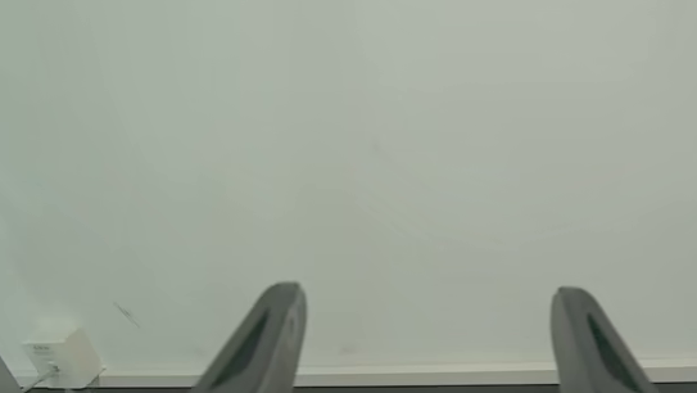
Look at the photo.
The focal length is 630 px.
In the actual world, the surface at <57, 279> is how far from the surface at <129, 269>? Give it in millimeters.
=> 146 mm
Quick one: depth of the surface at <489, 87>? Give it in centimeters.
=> 63.1 cm
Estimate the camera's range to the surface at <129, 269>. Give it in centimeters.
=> 92.8 cm
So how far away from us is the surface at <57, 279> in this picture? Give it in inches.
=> 39.2 in
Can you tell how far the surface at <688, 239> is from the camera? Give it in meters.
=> 0.612 m
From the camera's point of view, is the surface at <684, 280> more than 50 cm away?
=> yes
